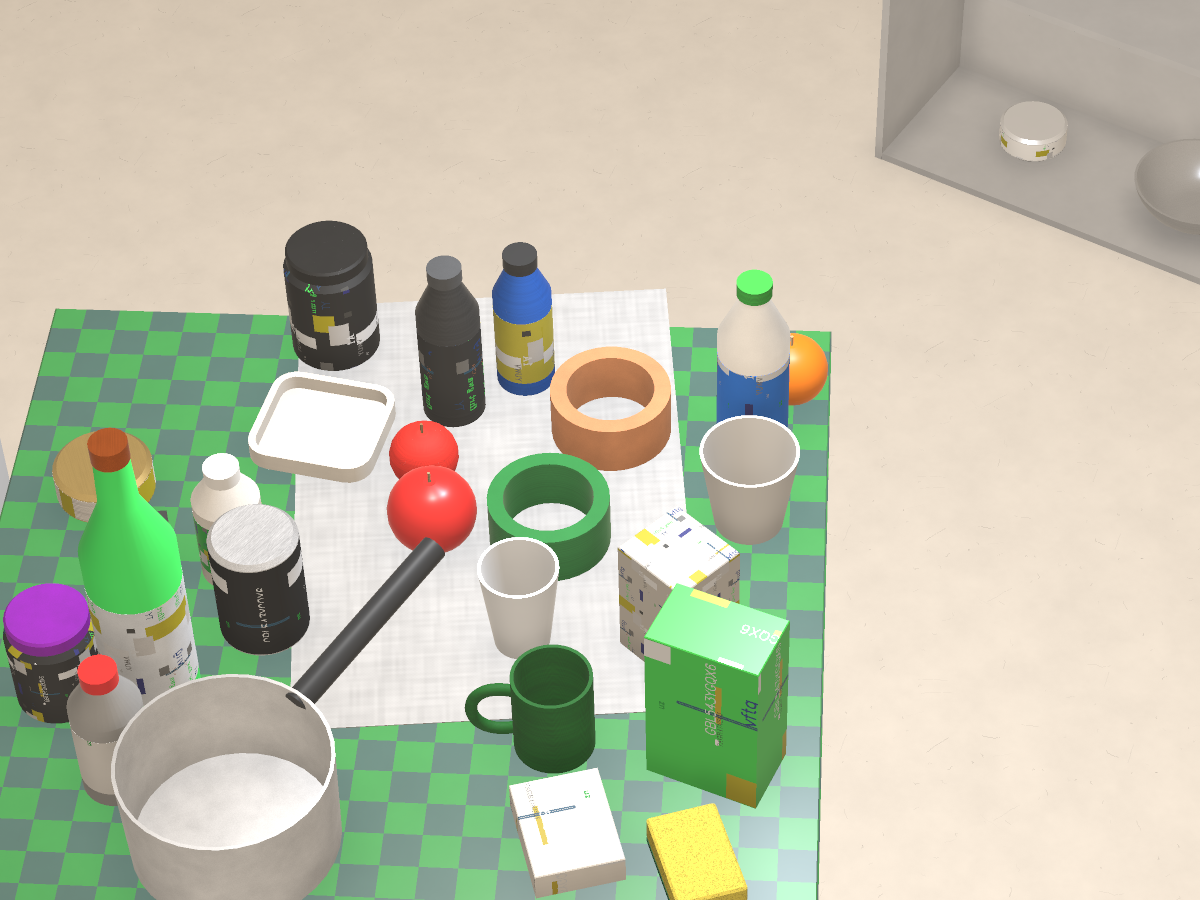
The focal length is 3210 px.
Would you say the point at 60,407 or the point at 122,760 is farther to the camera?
the point at 60,407

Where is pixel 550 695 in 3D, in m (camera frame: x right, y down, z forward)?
(-0.040, 0.196, 2.563)

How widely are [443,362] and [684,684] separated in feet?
1.46

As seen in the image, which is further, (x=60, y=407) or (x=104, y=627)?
(x=60, y=407)

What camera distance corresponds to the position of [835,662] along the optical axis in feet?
11.52

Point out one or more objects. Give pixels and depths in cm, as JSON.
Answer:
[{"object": "box", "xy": [567, 833], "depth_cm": 246.2}]

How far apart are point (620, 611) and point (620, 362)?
0.28m

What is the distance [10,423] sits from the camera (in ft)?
12.45

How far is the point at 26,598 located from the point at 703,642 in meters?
0.55

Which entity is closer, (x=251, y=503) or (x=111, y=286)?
(x=251, y=503)

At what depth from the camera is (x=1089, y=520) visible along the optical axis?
11.970 ft

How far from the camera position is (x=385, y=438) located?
279.4 centimetres

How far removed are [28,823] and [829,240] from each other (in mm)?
1733

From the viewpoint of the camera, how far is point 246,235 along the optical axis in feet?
13.18

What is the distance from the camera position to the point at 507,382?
2.83m

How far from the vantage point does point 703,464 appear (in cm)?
265.2

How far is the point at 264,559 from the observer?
100.51 inches

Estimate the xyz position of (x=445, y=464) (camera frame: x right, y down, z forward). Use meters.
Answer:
(-0.131, 0.012, 2.723)
